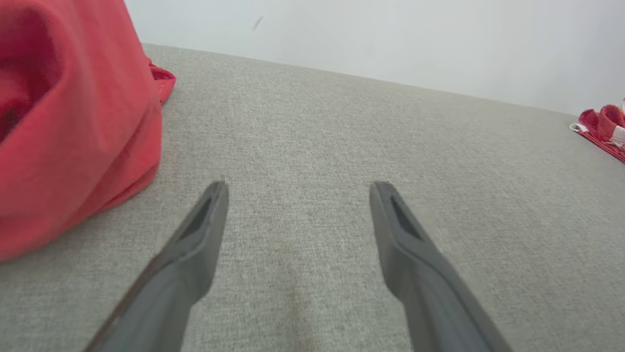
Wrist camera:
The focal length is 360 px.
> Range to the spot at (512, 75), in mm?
645
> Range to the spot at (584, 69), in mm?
689
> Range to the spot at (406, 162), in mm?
248
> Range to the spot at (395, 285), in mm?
87
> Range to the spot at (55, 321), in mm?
112
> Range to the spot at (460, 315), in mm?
68
